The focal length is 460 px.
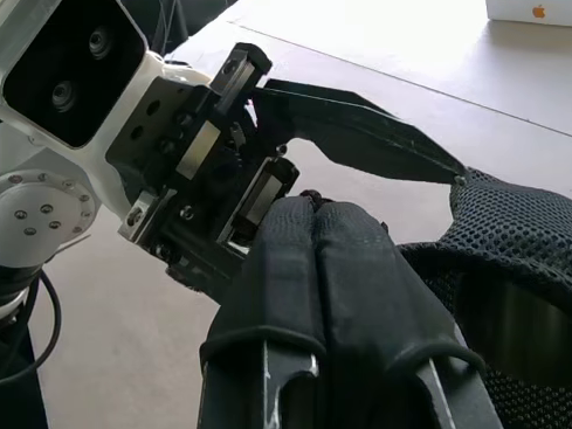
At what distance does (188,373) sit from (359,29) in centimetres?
37.9

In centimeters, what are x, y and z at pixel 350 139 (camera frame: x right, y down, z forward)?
(2.0, -2.4, 14.7)

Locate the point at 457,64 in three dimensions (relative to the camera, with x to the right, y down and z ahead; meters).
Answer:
(0.141, -0.123, 0.381)

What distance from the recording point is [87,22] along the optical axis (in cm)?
11.7

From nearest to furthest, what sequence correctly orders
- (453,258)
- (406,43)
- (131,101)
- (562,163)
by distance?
1. (453,258)
2. (131,101)
3. (562,163)
4. (406,43)

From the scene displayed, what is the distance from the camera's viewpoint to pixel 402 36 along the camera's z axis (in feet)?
1.448

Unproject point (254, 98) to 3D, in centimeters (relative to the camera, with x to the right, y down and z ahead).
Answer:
(-1.1, -3.9, 15.6)

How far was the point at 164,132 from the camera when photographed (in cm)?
14.4

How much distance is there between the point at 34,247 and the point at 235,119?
14.0cm

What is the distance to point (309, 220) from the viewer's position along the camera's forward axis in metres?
0.082

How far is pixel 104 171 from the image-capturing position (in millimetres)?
154

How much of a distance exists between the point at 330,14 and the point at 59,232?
431 millimetres

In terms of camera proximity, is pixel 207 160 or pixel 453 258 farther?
pixel 207 160

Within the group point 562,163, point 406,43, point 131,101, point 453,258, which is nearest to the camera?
point 453,258

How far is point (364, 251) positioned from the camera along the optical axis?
6.9 cm

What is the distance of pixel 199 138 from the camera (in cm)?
14.3

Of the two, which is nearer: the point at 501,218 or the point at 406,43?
the point at 501,218

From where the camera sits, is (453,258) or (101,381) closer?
(453,258)

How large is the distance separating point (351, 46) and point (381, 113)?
371mm

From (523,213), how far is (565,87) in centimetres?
26.9

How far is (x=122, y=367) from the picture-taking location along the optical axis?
1.066ft

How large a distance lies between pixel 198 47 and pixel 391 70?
0.362 m

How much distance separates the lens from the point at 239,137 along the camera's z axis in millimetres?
156
